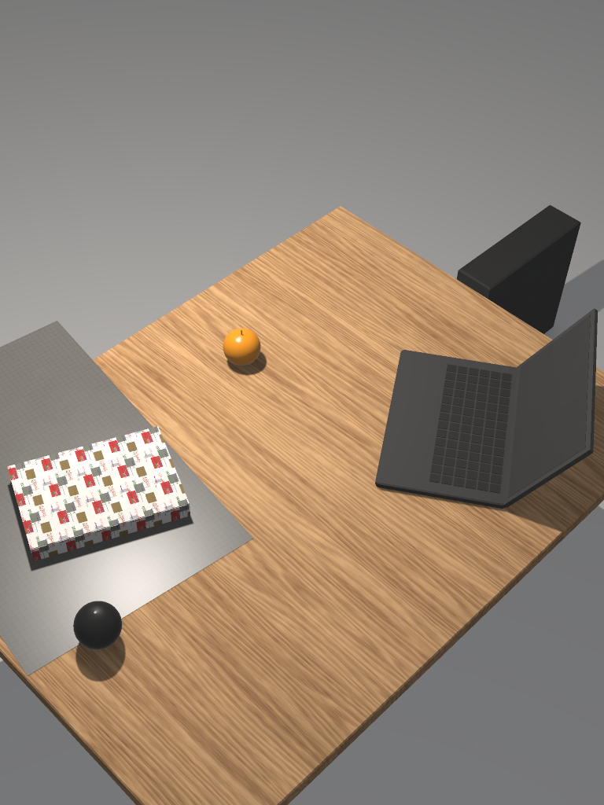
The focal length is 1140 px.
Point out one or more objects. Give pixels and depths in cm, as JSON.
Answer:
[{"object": "laptop", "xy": [491, 421], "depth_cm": 188.4}, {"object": "ball", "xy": [97, 625], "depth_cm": 154.9}]

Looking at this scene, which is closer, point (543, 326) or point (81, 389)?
point (81, 389)

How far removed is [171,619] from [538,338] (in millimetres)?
849

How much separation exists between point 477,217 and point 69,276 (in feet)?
4.281

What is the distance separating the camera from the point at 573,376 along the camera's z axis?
5.865 ft

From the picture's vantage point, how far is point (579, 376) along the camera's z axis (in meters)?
1.773

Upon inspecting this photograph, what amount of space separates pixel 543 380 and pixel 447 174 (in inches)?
81.95

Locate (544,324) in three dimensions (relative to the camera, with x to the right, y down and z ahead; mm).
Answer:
(695, -224, 3263)

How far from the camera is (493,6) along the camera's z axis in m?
4.573

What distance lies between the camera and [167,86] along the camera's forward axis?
4.122 meters

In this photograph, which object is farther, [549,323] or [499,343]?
[549,323]

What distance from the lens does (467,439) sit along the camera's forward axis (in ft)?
6.093

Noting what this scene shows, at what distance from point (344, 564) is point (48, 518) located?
44.8cm

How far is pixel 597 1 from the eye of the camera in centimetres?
462.2

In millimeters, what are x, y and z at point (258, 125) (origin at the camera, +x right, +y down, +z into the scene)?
(-152, -967, 3973)

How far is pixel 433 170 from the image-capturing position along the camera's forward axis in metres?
3.827

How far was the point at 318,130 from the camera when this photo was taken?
396.1cm

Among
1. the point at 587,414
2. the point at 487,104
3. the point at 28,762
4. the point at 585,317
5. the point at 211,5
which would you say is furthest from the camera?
the point at 211,5
